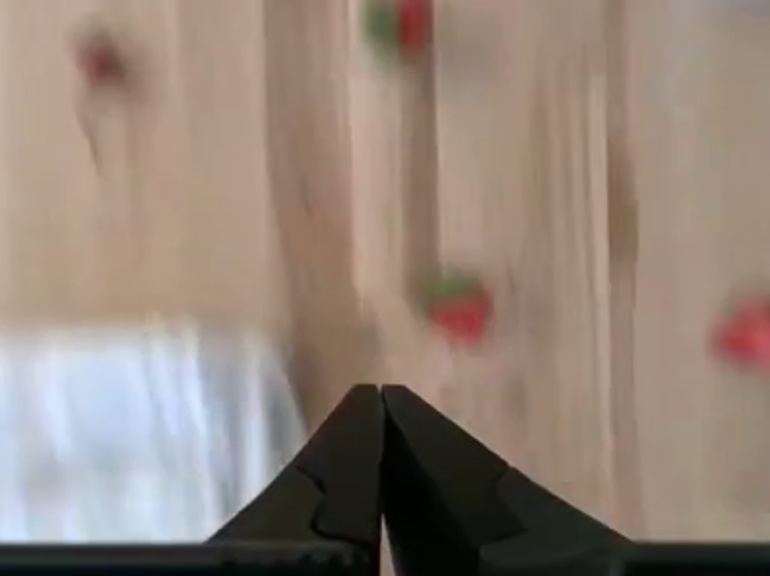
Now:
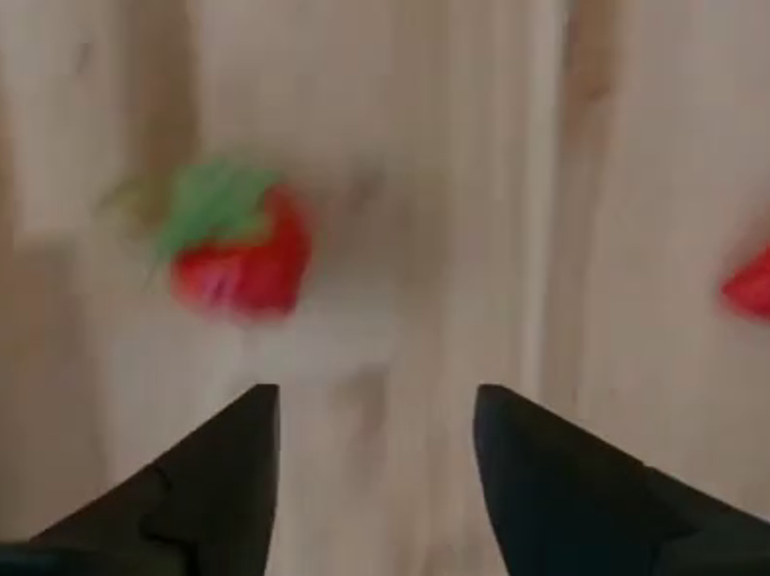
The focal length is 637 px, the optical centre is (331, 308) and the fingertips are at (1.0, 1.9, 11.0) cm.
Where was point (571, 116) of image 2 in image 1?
[616, 246]
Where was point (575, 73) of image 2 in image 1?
[617, 225]
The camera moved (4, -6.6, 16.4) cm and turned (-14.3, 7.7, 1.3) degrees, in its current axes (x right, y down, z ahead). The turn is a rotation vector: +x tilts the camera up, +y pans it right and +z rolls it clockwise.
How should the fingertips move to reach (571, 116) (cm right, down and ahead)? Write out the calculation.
Match in image 1: (616, 246)
Lens distortion: small
Without the rotation = (616, 246) rotated by (14.3, -7.7, -1.3) degrees = (528, 80)
Parallax in x = 528 - 571 = -43 px
Pixels from centre = 528 - 331 = 197 px
Depth = (focal length · move right - pixels from centre · move ahead) / parallax = (637 · 4 - 197 · 16.4) / (-43) = (2548 - 3230.8) / (-43) = -682.8 / (-43) = 15.9 cm
Right of the camera = (x - centre x) · depth / focal length = (571 - 331) · 15.9 / 637 = 6.0 cm
Down from the camera = (y - centre y) · depth / focal length = (116 - 308) · 15.9 / 637 = -4.8 cm
Offset = (right, down, depth) - fingertips = (6.0, -4.8, 15.9) - (1.0, 1.9, 11.0) = (5.0, -6.7, 4.9) cm
Between the fingers? no
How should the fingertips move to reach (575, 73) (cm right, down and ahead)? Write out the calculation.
Match in image 1: (617, 225)
Lens distortion: small
Without the rotation = (617, 225) rotated by (14.3, -7.7, -1.3) degrees = (530, 57)
Parallax in x = 530 - 575 = -45 px
Pixels from centre = 530 - 331 = 199 px
Depth = (focal length · move right - pixels from centre · move ahead) / parallax = (637 · 4 - 199 · 16.4) / (-45) = (2548 - 3263.6) / (-45) = -715.6 / (-45) = 15.9 cm
Right of the camera = (x - centre x) · depth / focal length = (575 - 331) · 15.9 / 637 = 6.1 cm
Down from the camera = (y - centre y) · depth / focal length = (73 - 308) · 15.9 / 637 = -5.9 cm
Offset = (right, down, depth) - fingertips = (6.1, -5.9, 15.9) - (1.0, 1.9, 11.0) = (5.1, -7.8, 4.9) cm
Between the fingers? no
